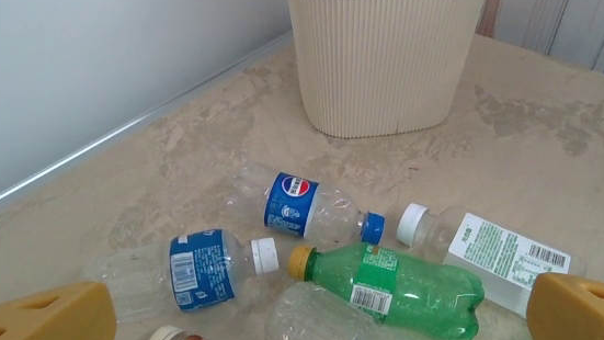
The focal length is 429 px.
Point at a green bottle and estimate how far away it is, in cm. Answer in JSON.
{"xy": [405, 289], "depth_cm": 33.3}
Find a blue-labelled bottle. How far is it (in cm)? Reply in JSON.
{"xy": [191, 270], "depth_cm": 35.0}
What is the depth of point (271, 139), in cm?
56.1
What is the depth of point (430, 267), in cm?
35.0
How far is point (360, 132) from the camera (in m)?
0.55
